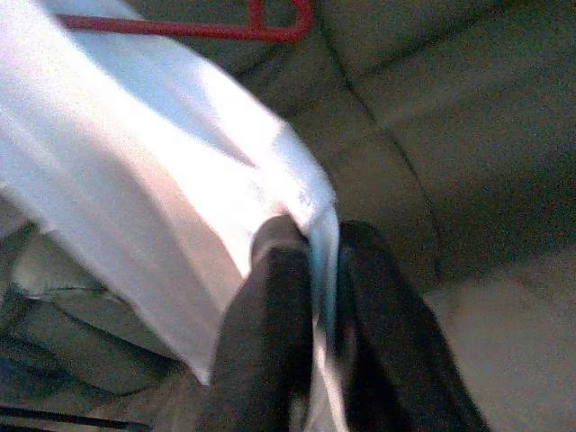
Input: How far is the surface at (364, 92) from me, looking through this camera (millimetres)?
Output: The camera is 830 millimetres from the surface at (364, 92).
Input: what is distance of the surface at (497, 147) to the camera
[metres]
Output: Depth: 0.525 metres.
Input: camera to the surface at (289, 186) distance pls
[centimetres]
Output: About 7.9 centimetres from the camera.
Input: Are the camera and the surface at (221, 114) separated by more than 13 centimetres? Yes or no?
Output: no
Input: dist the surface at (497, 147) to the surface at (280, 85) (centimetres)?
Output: approx 51.8 centimetres
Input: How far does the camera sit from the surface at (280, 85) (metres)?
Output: About 0.868 metres from the camera.
